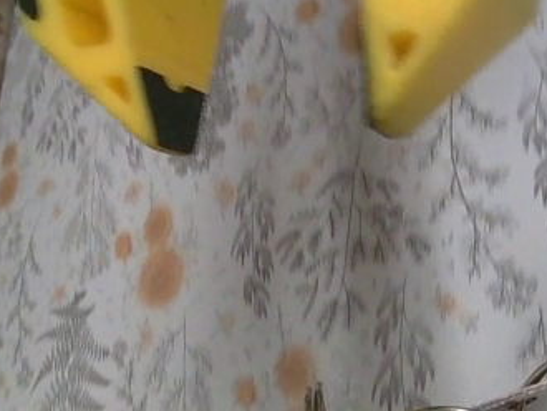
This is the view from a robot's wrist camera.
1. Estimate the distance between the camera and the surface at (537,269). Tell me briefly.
299 mm, roughly.
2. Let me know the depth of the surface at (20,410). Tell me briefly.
Approximately 518 mm.
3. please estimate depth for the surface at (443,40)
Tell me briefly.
105 mm, roughly.
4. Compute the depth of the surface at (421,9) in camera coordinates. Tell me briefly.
104 mm from the camera.
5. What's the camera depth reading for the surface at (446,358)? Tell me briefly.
Estimated at 312 mm.
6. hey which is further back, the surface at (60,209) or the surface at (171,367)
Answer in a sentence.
That's the surface at (60,209).
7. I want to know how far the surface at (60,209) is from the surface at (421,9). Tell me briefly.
roughly 518 mm
